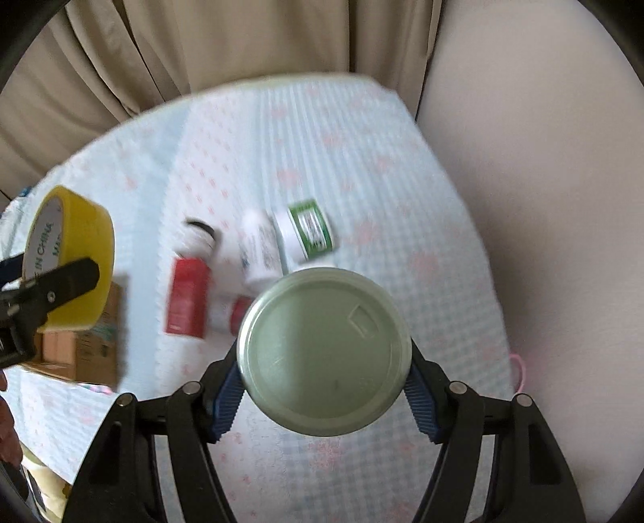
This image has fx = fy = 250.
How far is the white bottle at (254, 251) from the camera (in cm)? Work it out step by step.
Physical span ≈ 4.4 cm
Edge pixels: (241, 253), (278, 248)
Span in the image = √((278 - 241)² + (253 - 248)²) = 37 px
Distance from the camera = focal length · physical span / span in the image = 250 · 4.4 / 37 = 29.7 cm
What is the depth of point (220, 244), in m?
0.317
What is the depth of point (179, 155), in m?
0.379
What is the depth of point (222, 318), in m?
0.249
